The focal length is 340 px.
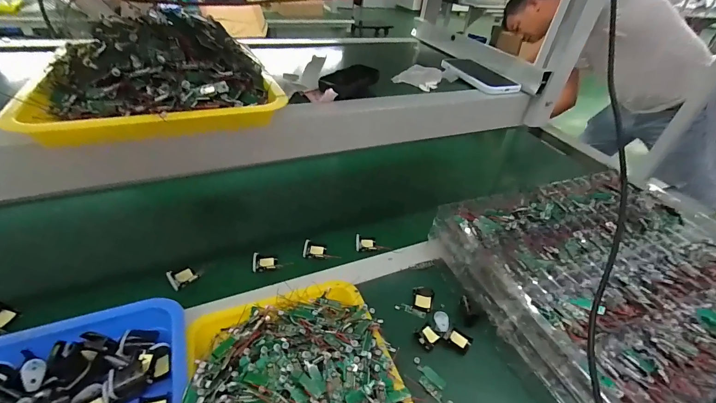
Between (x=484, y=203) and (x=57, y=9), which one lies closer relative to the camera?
(x=484, y=203)

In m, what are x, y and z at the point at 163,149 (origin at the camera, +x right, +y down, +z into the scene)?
(-0.509, -0.135, 0.888)

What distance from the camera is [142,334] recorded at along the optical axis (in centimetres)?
48.0

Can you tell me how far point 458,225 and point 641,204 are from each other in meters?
0.420

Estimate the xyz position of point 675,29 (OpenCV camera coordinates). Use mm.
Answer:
(1050, -569, 1122)

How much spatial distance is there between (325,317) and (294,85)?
0.349m

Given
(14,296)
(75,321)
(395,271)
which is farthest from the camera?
(14,296)

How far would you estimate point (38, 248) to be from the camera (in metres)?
0.777

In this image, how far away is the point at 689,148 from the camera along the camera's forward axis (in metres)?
1.297

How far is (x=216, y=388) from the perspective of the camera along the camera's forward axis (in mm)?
400

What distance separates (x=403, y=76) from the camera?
1.875ft

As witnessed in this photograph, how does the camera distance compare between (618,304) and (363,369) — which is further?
(618,304)

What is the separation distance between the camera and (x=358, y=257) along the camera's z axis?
663 millimetres

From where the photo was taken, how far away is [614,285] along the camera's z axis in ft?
1.745

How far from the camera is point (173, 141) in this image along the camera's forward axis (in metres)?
0.894

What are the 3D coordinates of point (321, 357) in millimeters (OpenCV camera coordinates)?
(-47, 198, 431)

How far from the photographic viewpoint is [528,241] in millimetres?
591

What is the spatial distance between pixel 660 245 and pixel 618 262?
0.359 feet

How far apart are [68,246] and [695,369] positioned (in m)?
1.171

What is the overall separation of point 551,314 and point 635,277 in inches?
8.08

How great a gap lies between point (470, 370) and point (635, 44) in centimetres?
150.8

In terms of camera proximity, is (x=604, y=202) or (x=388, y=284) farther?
(x=604, y=202)

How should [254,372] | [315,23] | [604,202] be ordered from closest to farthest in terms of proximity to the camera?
[254,372], [604,202], [315,23]
